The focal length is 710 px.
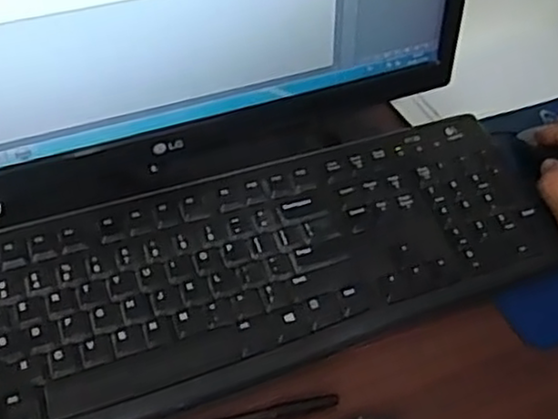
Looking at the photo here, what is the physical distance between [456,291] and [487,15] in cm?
45.9

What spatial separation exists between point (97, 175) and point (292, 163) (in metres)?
0.149

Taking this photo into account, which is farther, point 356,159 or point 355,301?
point 356,159

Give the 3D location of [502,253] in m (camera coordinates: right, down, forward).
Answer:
(0.158, 0.031, 0.495)

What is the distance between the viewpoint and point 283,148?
0.594 metres

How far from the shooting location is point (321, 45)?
46.5 centimetres

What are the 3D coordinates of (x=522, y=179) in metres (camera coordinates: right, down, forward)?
(0.188, -0.023, 0.534)

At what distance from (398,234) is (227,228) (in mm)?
120

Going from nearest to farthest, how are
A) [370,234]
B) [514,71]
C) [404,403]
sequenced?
[404,403]
[370,234]
[514,71]

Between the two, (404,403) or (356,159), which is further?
(356,159)

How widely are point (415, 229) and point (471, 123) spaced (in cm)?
12.1

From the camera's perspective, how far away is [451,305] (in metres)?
0.477

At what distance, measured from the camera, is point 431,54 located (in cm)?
50.2

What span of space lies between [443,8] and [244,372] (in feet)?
0.904

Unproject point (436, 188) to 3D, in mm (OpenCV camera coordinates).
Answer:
(118, -17, 522)

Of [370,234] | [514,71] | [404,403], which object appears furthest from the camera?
[514,71]

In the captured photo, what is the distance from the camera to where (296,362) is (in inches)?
17.48

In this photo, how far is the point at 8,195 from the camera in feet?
1.707

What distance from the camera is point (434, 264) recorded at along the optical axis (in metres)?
0.480

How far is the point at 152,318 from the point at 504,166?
0.289 metres

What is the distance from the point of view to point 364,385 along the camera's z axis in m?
0.440

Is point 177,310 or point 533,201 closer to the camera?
point 177,310

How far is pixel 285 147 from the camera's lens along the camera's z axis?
23.38 inches
